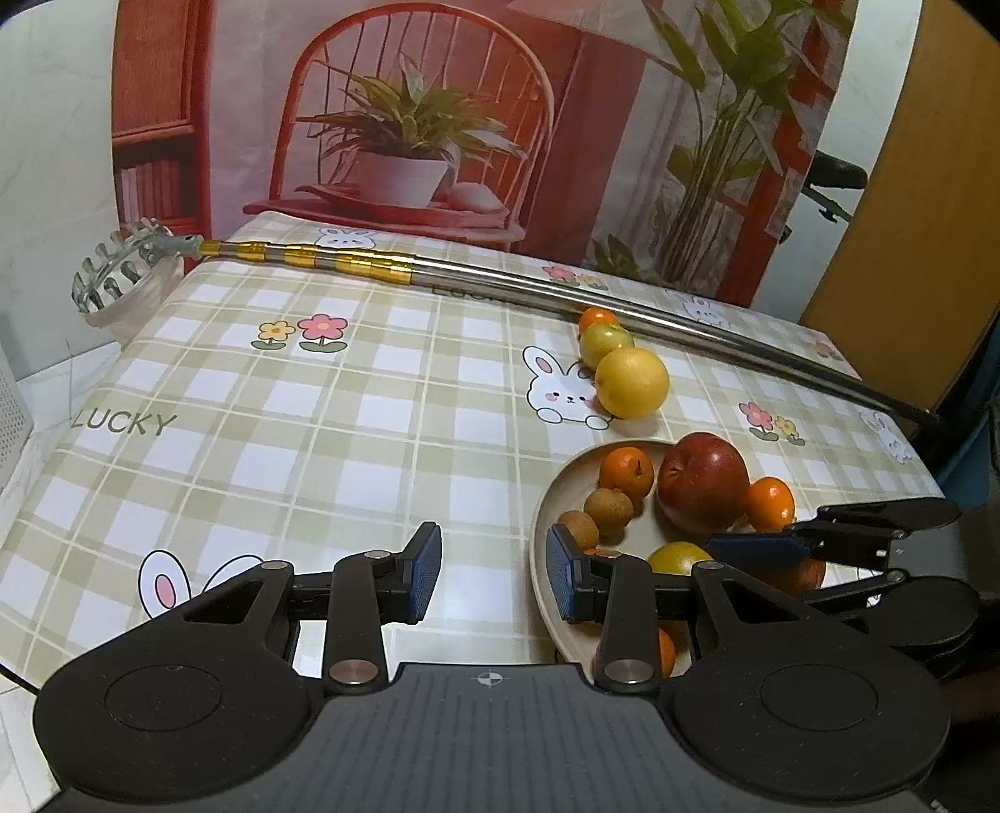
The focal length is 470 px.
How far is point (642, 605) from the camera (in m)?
0.080
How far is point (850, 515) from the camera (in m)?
0.180
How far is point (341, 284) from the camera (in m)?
0.422
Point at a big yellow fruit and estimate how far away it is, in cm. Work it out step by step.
Position in the image: (630, 376)
Opposite edges: (632, 347), (632, 418)
Size in pixels = 418 - 347 = 71 px
Physical size ~ 5.3 cm
Depth = focal length * physical size / size in pixels = 470 * 5.3 / 71 = 35.1 cm
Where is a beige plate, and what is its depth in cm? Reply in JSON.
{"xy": [650, 529], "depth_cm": 27.6}
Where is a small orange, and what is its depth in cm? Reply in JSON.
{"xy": [769, 498], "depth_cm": 25.8}
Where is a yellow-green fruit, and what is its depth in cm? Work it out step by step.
Position in the image: (602, 337)
Opposite edges: (581, 355), (624, 328)
Size in pixels = sqrt((624 - 581)**2 + (355 - 328)**2) = 51 px
Physical size ~ 4.4 cm
Depth = focal length * physical size / size in pixels = 470 * 4.4 / 51 = 40.5 cm
